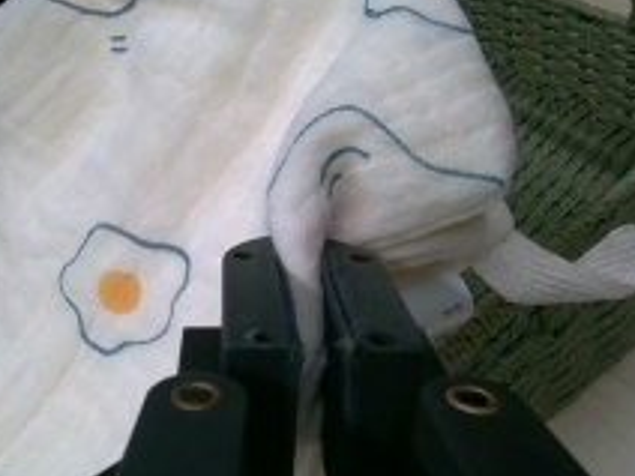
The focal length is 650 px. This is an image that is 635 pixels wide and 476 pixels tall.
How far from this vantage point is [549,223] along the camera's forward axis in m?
0.37

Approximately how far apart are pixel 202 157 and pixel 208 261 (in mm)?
21

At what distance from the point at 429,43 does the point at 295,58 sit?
0.02m

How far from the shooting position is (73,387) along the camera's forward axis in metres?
0.13

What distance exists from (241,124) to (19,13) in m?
0.07

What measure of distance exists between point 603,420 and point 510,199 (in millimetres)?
129

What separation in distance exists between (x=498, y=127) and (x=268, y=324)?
0.05m

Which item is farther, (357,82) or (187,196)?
(187,196)

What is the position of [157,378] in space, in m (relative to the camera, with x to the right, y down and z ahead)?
(-0.029, 0.025, 0.113)

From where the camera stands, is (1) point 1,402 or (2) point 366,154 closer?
(2) point 366,154

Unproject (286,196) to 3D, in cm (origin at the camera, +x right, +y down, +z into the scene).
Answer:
(-0.5, -0.6, 9.9)

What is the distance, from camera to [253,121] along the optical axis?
11.6 cm

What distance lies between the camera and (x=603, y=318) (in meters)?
0.28

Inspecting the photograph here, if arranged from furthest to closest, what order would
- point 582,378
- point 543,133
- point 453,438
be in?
point 543,133 > point 582,378 > point 453,438

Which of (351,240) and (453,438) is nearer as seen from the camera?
(453,438)

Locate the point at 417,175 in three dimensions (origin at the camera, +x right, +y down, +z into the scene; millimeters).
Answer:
(14, -9, 100)

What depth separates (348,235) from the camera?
0.10 metres

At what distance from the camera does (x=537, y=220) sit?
1.208 feet

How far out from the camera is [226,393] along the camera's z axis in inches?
2.67

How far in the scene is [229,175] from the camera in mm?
118

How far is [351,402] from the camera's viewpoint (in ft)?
0.25

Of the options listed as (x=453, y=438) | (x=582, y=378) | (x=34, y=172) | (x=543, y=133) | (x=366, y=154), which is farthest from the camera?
(x=543, y=133)

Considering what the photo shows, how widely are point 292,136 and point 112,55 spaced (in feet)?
0.20
